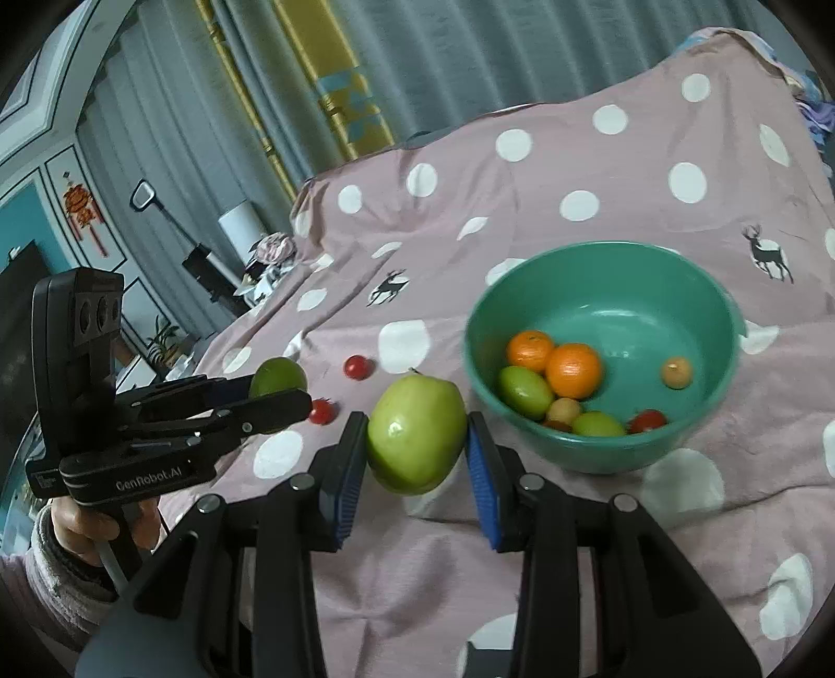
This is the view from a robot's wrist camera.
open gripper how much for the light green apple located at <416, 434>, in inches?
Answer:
1.3 in.
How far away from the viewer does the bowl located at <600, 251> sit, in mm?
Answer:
252 mm.
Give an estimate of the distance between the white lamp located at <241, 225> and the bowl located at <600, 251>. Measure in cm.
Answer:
132.6 cm.
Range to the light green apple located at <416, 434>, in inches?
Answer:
3.8 in.
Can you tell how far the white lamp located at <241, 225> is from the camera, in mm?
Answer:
1126 mm.
